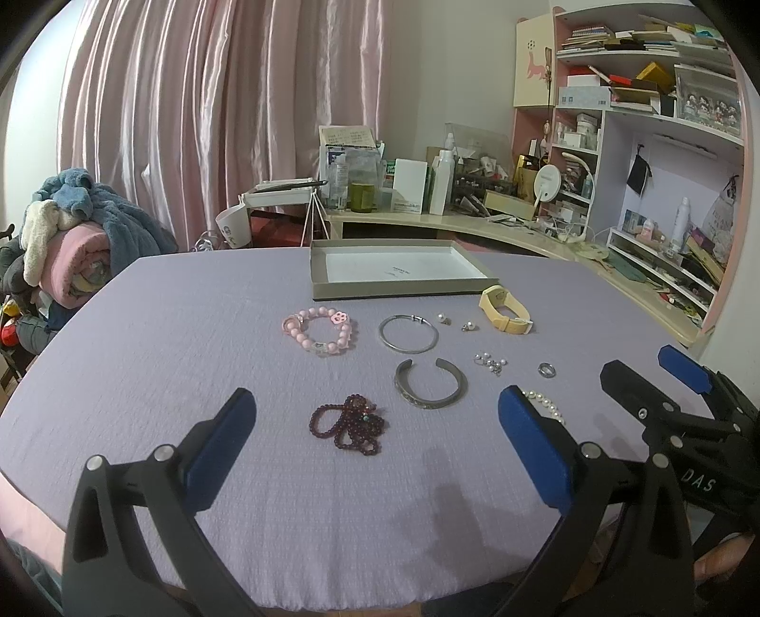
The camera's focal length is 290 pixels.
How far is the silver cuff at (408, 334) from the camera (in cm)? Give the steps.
Actual span ~ 7.4 cm
Opposite edges: (378, 334), (438, 334)
Span in the image = 438 - 378 = 60 px
Distance = focal length * actual span / span in the image = 290 * 7.4 / 60 = 35.8 cm
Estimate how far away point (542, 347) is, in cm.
33.8
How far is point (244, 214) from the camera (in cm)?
72.4
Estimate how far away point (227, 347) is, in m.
0.300
